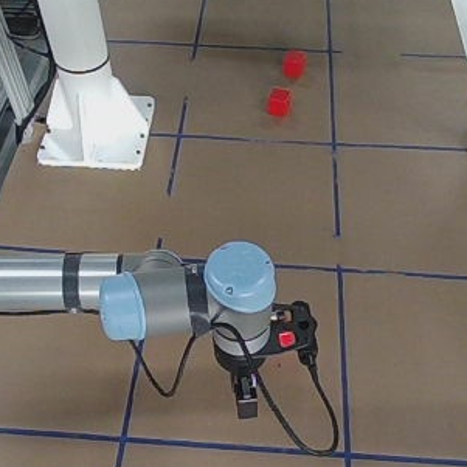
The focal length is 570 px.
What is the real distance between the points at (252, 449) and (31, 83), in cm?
101.8
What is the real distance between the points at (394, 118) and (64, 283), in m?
1.113
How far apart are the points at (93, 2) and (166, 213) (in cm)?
46.3
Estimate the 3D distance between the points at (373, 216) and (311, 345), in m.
0.671
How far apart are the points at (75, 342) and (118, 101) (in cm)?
61.4
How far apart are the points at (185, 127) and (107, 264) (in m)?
0.846
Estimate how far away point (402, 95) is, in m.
1.584
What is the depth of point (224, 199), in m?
1.356
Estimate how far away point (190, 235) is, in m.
1.296
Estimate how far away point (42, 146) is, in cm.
144.5
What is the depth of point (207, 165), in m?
1.425
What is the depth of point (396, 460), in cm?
100.5
